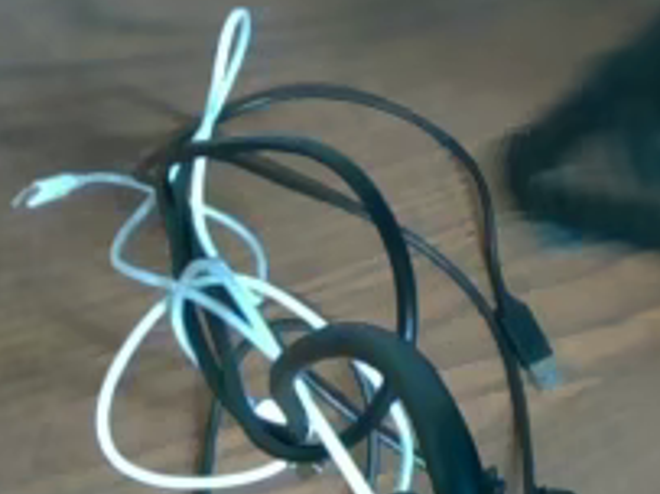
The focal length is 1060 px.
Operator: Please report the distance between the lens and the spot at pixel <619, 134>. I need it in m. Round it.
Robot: About 0.20 m.
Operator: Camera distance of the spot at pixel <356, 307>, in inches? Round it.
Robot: It's 18 in away.
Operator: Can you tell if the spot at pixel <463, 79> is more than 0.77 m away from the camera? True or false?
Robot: false
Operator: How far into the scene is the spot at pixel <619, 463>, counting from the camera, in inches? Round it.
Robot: That's 18 in.
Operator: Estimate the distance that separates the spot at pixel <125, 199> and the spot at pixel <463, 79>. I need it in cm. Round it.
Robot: I'd say 17 cm.
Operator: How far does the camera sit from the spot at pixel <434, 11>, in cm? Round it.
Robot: Depth: 53 cm.
